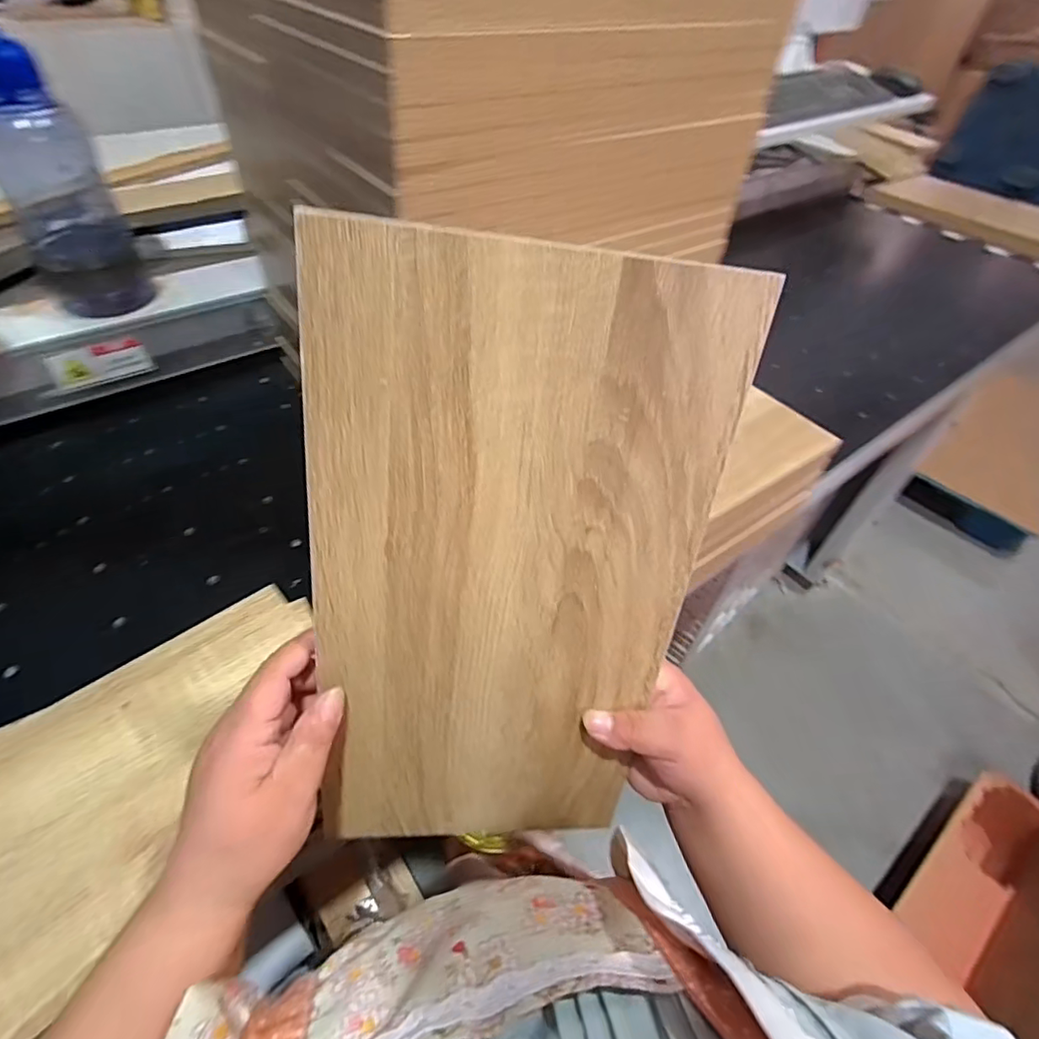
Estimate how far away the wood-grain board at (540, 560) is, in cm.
30.0
